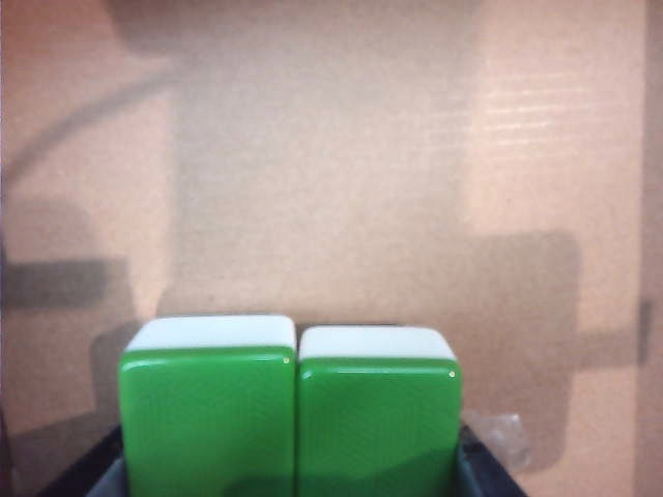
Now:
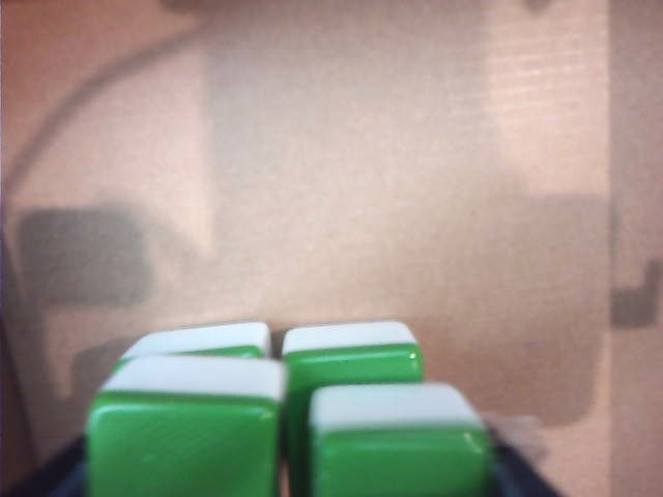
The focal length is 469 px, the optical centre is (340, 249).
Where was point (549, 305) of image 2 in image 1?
[573, 317]
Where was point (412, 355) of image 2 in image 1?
moved
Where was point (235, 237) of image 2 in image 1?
[259, 213]
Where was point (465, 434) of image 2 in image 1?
moved
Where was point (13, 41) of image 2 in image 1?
out of view
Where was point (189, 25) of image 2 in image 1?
out of view
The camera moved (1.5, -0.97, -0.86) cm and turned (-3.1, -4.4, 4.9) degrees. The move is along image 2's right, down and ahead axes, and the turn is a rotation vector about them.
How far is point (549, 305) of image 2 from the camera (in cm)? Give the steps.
In image 1: (573, 317)
Lens distortion: small
Corrected for the turn = (573, 317) rotated by (3.1, 4.4, -4.9) degrees = (622, 271)
Shift in x = 622 - 549 = 73 px
Pixels from centre = 622 - 340 = 282 px
Depth = (focal length * move right - pixels from centre * move ahead) / shift = (469 * 1.5 - 282 * (-0.86)) / 73 = (703.5 - (-242.52)) / 73 = 946.02 / 73 = 13.0 cm
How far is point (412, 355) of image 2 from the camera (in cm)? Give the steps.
In image 1: it moved, so can't triangulate
Estimated depth ≈ 10.5 cm
